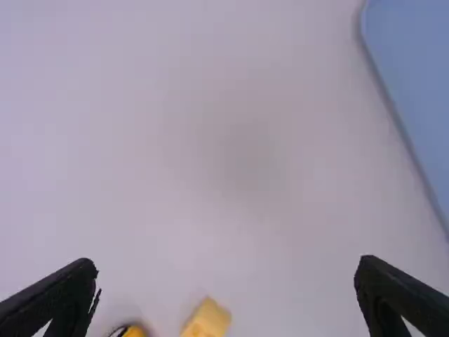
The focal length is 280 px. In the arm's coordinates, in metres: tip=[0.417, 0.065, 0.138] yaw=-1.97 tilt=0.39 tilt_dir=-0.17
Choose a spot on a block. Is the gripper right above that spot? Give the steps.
Block: at (208, 321)
Where the gripper would land: (245, 194)
Offset right in the picture: about -0.038 m
Offset up in the picture: about -0.127 m
Picture right, in the arm's axes = (cos(yaw), sin(yaw)) = (cos(-1.97), sin(-1.97)) = (-0.389, -0.921)
Picture up, in the arm's axes = (-sin(yaw), cos(yaw)) = (0.921, -0.389)
Move = offset right * picture right + offset up * picture up = -0.038 * (-0.389, -0.921) + (-0.127) * (0.921, -0.389) = (-0.102, 0.084) m
Target = tip + move = (0.417, 0.065) + (-0.102, 0.084) = (0.315, 0.149) m
Length of the move = sqrt((-0.102)^2 + 0.084^2) = 0.132 m
Lined up (within 0.02 m)? 0.132 >= 0.02, so no
